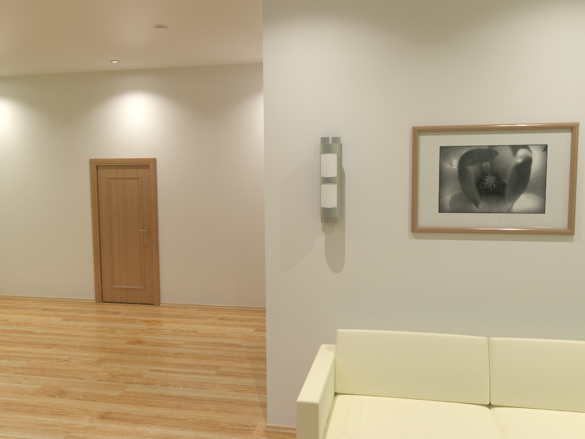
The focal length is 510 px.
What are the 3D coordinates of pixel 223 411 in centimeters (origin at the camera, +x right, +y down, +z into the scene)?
(-55, 152, 403)

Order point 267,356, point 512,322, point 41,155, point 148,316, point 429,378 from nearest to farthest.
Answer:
point 429,378 < point 512,322 < point 267,356 < point 148,316 < point 41,155

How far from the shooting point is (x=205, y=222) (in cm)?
707

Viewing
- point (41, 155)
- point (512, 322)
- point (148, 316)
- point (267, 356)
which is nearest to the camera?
point (512, 322)

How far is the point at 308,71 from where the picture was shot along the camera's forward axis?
11.3ft

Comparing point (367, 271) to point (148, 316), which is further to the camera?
point (148, 316)

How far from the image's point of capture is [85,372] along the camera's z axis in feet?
15.9

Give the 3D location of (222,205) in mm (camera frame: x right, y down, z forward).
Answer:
(-967, -193, 7001)

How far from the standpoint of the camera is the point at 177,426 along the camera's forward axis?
3.79 meters

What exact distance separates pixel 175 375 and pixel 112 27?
3.47m

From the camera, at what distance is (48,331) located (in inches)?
242

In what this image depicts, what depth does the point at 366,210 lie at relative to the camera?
344cm

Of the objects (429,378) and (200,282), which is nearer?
(429,378)

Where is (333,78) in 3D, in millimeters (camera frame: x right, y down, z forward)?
(278, -946, 3403)

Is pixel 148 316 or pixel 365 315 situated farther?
pixel 148 316

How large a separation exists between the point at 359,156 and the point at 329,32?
85 centimetres

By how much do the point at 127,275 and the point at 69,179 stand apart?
164 cm

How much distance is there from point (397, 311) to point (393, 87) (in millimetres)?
1500

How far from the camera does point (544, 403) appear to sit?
2909mm

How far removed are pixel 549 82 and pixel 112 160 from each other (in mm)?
5855

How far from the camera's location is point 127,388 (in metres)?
4.46

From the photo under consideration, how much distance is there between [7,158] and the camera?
7605mm

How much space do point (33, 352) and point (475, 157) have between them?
15.9ft
